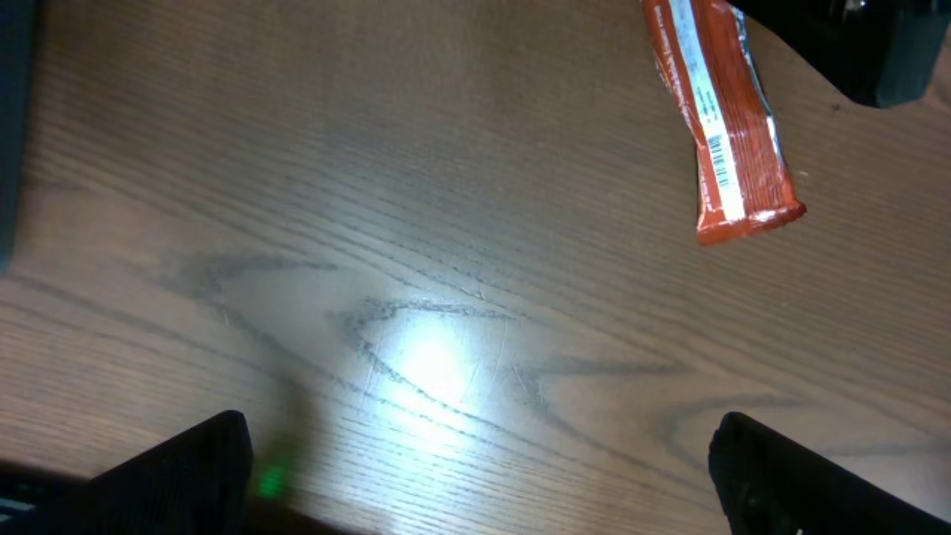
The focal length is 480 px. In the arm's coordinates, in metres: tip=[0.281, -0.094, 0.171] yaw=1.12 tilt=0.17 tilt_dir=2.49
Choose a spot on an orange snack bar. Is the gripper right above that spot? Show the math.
Orange snack bar: pixel (751, 205)
Where the gripper would land: (465, 235)
Error right in the picture ≈ 0.150 m
Error up in the picture ≈ 0.020 m
Picture right, in the arm's axes = (cos(yaw), sin(yaw)) = (cos(1.12), sin(1.12)) = (0.436, 0.900)
Picture up, in the arm's axes = (-sin(yaw), cos(yaw)) = (-0.900, 0.436)
Move = error right · picture right + error up · picture up = 0.150 · (0.436, 0.900) + 0.020 · (-0.900, 0.436) = (0.047, 0.144) m
New position = tip + move = (0.281, -0.094) + (0.047, 0.144) = (0.328, 0.050) m
Length of the move = √(0.047² + 0.144²) = 0.151 m
Lined up (within 0.02 m)? 0.151 ≥ 0.02, so no
